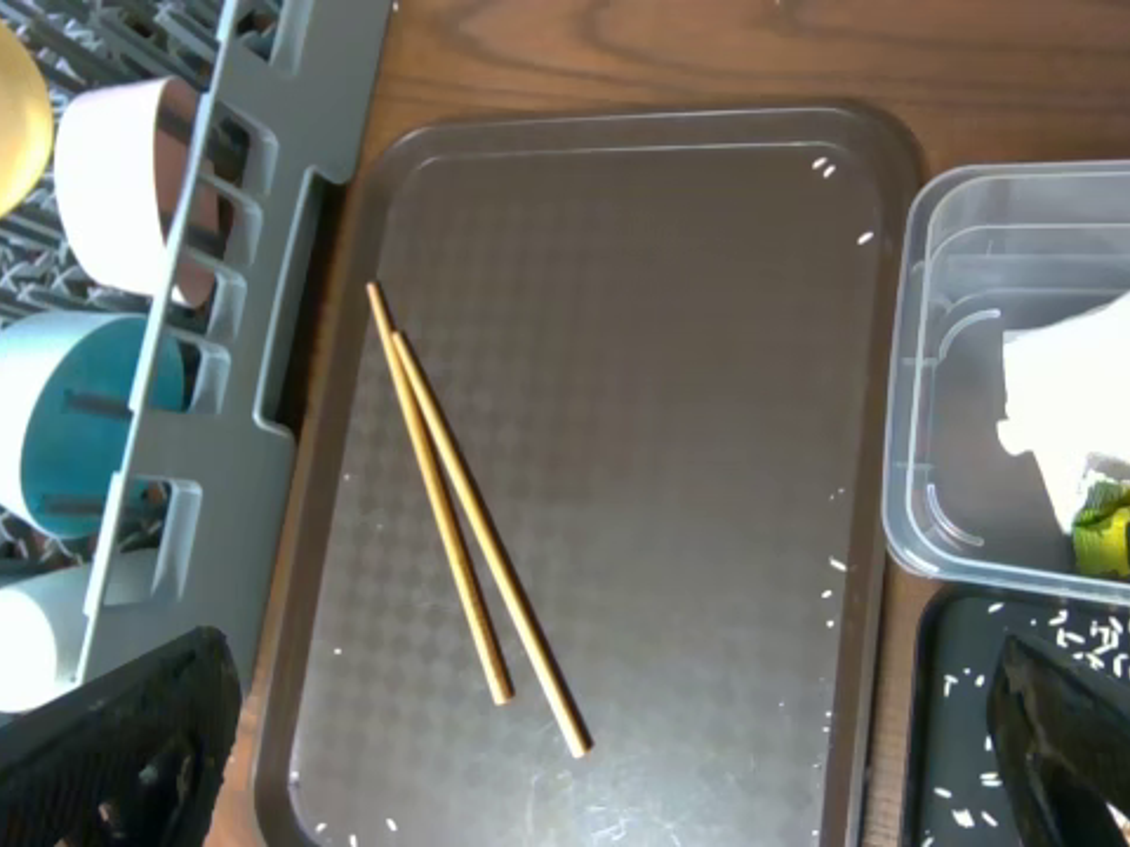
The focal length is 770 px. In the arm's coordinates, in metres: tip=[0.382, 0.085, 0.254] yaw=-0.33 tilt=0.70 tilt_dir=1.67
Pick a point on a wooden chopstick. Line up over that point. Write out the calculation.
Wooden chopstick: at (476, 610)
Going straight down, the gripper lands at: (799, 610)
Error right in the picture ≈ -0.157 m
Error up in the picture ≈ -0.004 m
Picture right, in the arm's axes = (cos(yaw), sin(yaw)) = (cos(-0.33), sin(-0.33)) = (0.946, -0.324)
Picture up, in the arm's axes = (-sin(yaw), cos(yaw)) = (0.324, 0.946)
Move = error right * picture right + error up * picture up = -0.157 * (0.946, -0.324) + (-0.004) * (0.324, 0.946) = (-0.150, 0.047) m
Target = tip + move = (0.382, 0.085) + (-0.150, 0.047) = (0.232, 0.132) m
Distance to move = sqrt((-0.150)^2 + 0.047^2) = 0.157 m
Lined up to begin with (within 0.02 m)? 0.157 >= 0.02, so no
